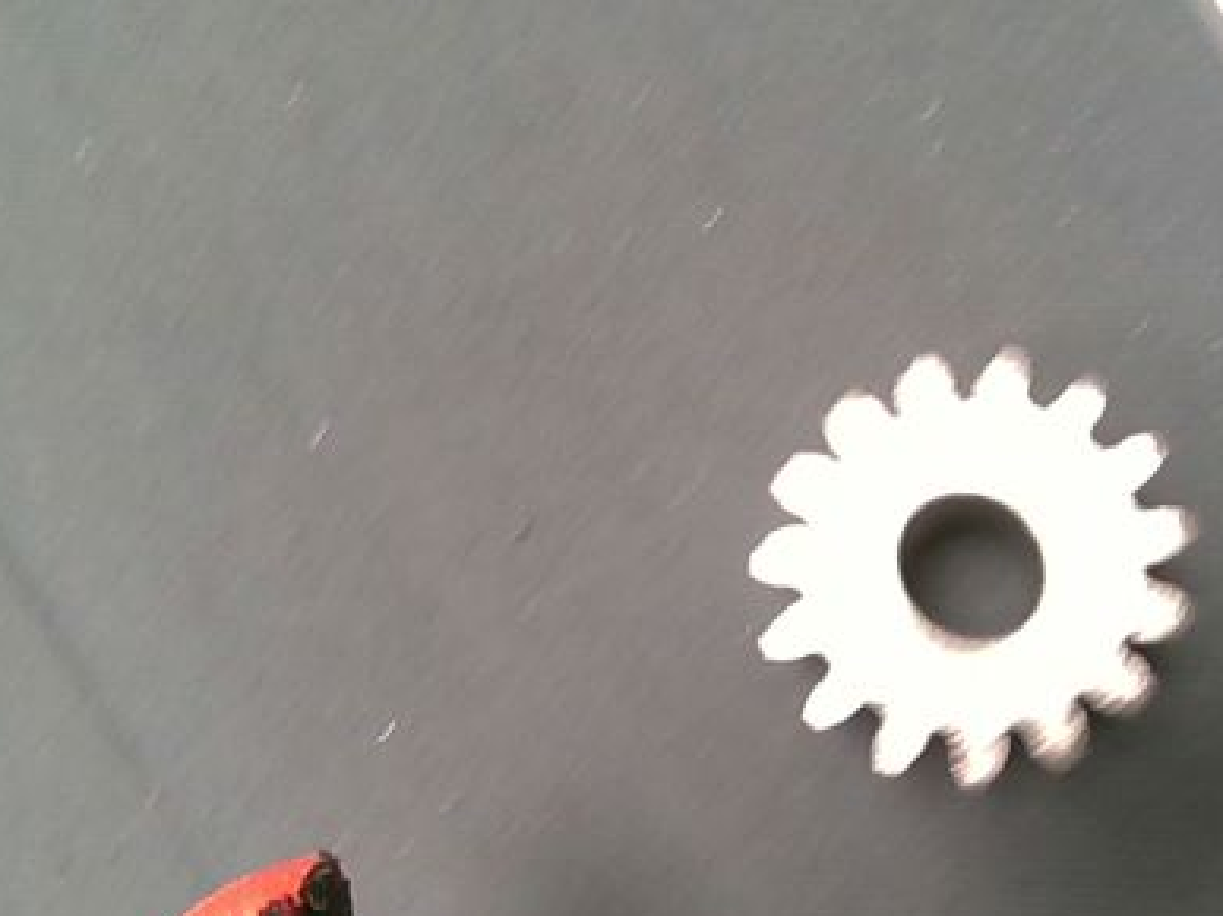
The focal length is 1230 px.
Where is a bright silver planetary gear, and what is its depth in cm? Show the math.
Location: (984, 446)
Edges: (833, 456), (1133, 709)
Span in pixels = sqrt((1133 - 833)^2 + (709 - 456)^2) = 392 px
True span: about 3.8 cm
Distance from the camera = focal length * true span / span in pixels = 1230 * 3.8 / 392 = 11.9 cm
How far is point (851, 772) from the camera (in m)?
0.142
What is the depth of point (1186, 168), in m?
0.140
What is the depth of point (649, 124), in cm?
15.0
